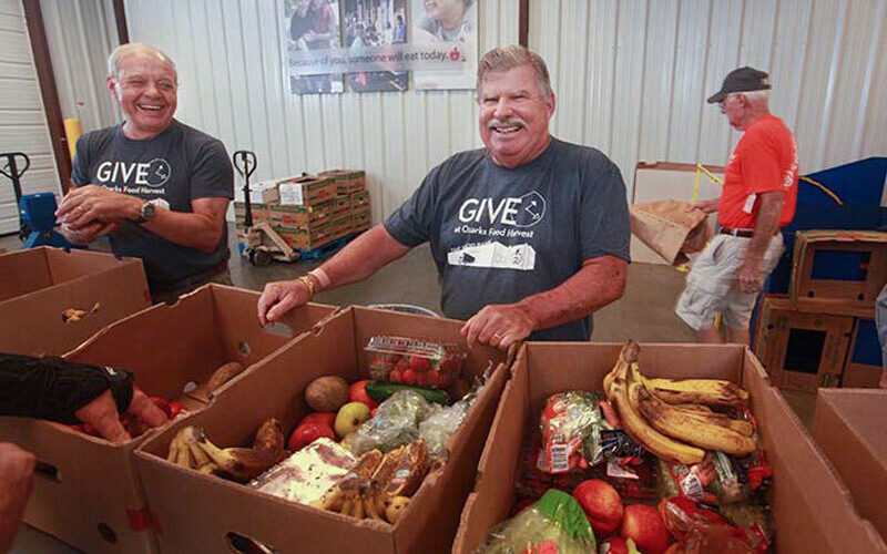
depth of the bunch of yellow bananas at column 676, row 412
Tell me briefly.

About 104 cm.

Longest visible extent of the clear plastic strawberry container? Tell me briefly.

Probably 17 cm.

Give me the width of the cardboard box at column 802, row 346, please. Tell me briefly.

roughly 38 cm

please estimate depth for the cucumber
Answer in a sentence.

It's about 125 cm away.

length the black baseball cap please
Tell me briefly.

Roughly 24 cm.

What is the real-world size of the bunch of yellow bananas at column 676, row 412 at its longest? Tell me briefly.

Best guess, 26 cm.

Between the cucumber at column 393, row 388 and the clear plastic strawberry container at column 414, row 361, what's the distance? Tell me briefly.

Close to 6 cm.

